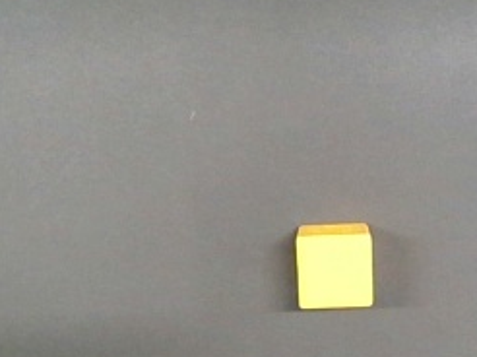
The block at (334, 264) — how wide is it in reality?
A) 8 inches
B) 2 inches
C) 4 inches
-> B
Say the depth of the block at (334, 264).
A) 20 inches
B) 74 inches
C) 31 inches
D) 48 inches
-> A
